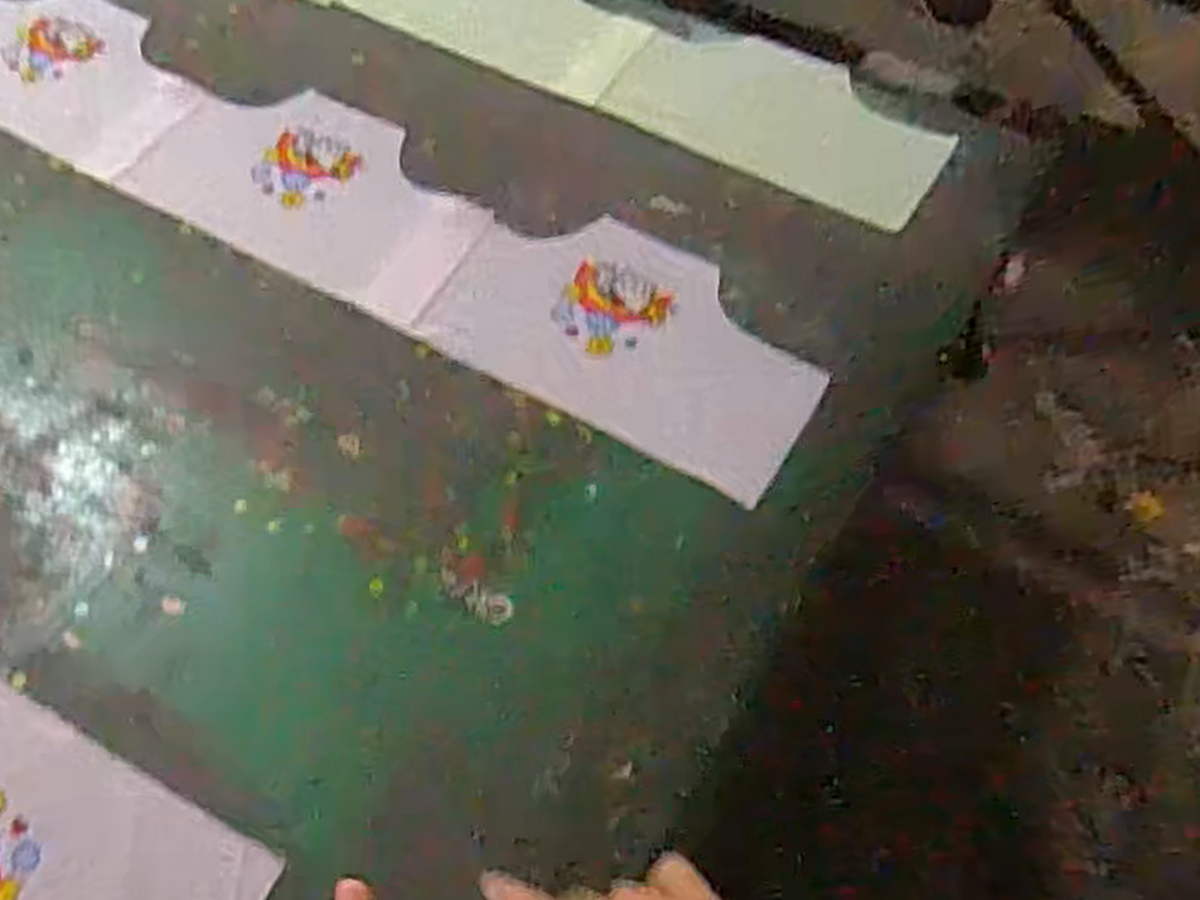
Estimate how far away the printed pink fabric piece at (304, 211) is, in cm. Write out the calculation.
Opposite edges: (178, 120), (463, 262)
Real span ≈ 25.3 cm
Span in the image = sqrt((463 - 178)^2 + (262 - 120)^2) = 318 px
Focal length ≈ 1010 px
Depth = focal length * real span / span in the image = 1010 * 25.3 / 318 = 80.4 cm
